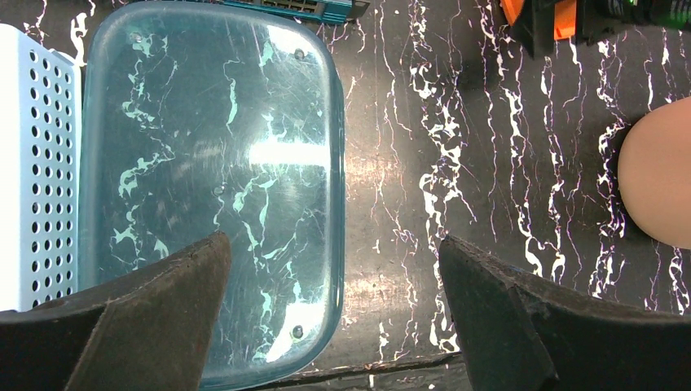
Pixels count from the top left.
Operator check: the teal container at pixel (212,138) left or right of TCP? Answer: left
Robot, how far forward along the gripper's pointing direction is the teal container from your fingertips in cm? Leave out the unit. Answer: 19.8
